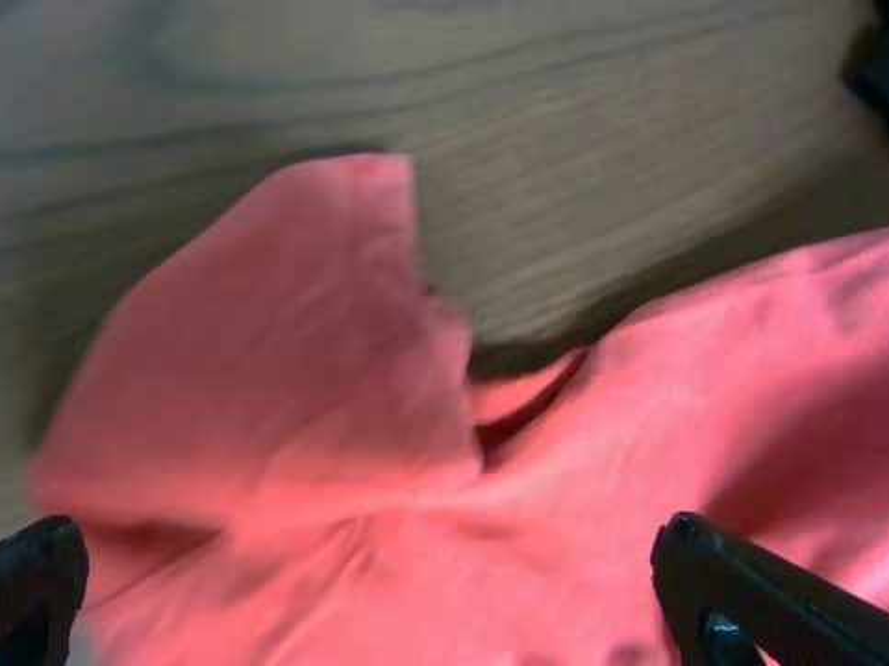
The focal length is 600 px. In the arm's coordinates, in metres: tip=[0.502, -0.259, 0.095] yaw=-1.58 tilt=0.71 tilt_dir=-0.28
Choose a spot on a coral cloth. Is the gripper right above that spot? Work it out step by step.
Coral cloth: at (345, 509)
Spot straight below the gripper: (308, 513)
Gap right in the picture ≈ 0.011 m
Gap up in the picture ≈ 0.001 m
Picture right, in the arm's axes = (cos(yaw), sin(yaw)) = (cos(-1.58), sin(-1.58)) = (-0.009, -1.000)
Picture up, in the arm's axes = (-sin(yaw), cos(yaw)) = (1.000, -0.009)
Move = gap right · picture right + gap up · picture up = 0.011 · (-0.009, -1.000) + 0.001 · (1.000, -0.009) = (0.001, -0.011) m
Target = tip + move = (0.502, -0.259) + (0.001, -0.011) = (0.503, -0.270) m
Length of the move = √(0.001² + (-0.011)²) = 0.011 m
Lined up (within 0.02 m)? 0.011 < 0.02, so yes
